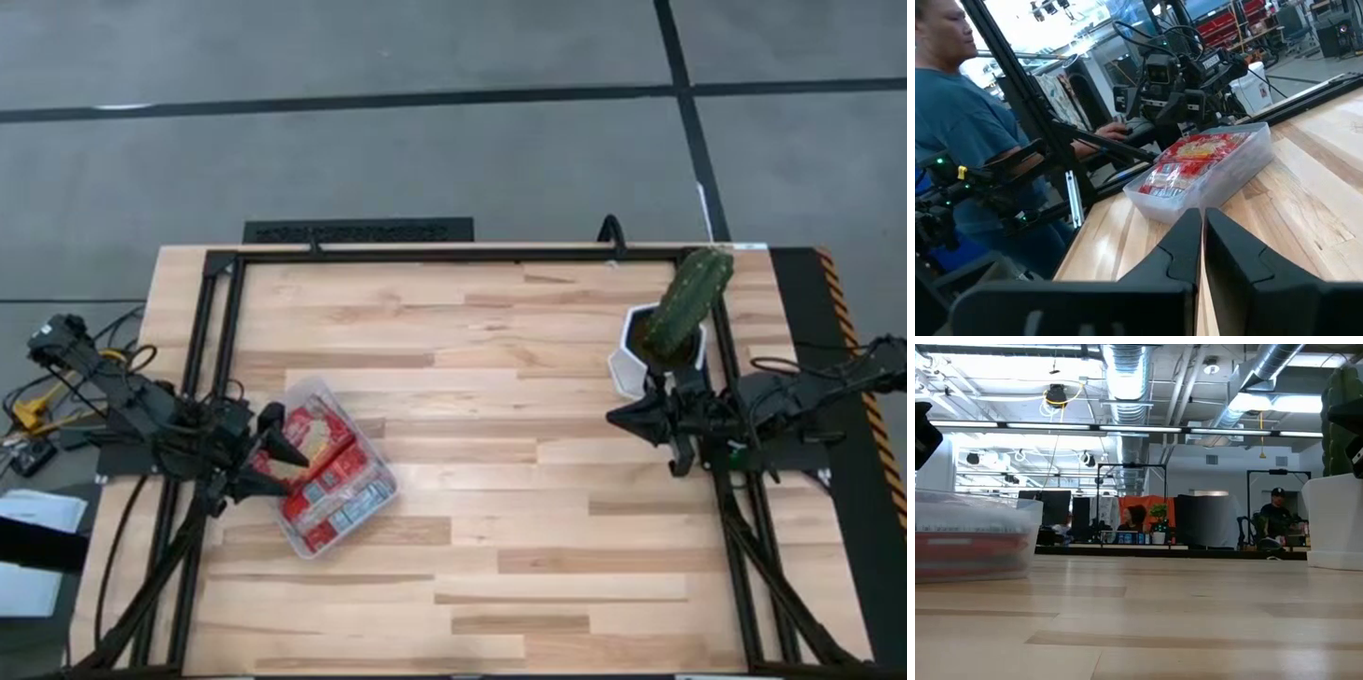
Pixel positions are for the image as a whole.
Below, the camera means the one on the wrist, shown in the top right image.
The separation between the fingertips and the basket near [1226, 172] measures 40.9 cm.
